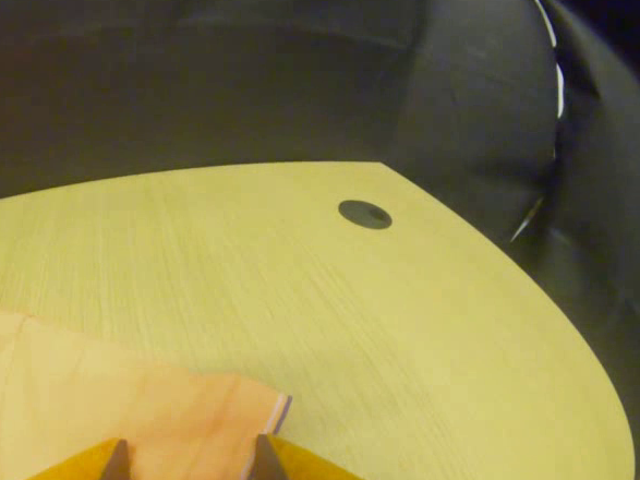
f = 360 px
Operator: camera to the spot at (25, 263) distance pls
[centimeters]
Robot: I'd estimate 17.8 cm.
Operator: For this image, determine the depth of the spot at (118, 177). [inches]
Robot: 12.4 in or so.
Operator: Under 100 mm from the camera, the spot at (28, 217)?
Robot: Nope
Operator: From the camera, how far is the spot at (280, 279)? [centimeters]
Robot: Close to 22.1 cm.
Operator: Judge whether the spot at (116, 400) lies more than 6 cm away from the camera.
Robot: Yep
